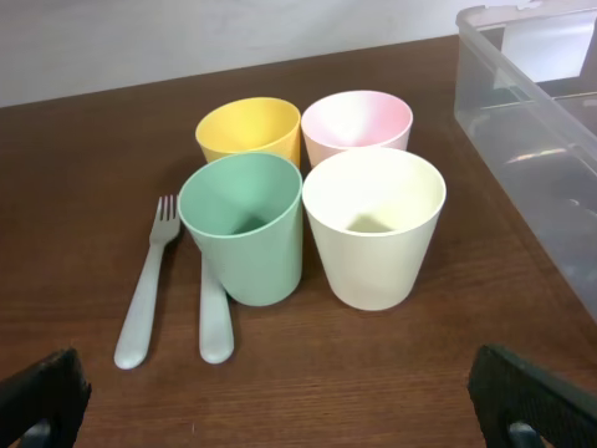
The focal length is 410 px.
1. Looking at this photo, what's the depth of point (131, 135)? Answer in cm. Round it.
48 centimetres
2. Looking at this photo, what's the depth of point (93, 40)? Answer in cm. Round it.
55 centimetres
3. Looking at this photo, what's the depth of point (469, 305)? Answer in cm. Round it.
26 centimetres
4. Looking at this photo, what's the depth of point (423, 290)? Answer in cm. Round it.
27 centimetres
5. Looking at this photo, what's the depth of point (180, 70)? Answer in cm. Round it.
59 centimetres
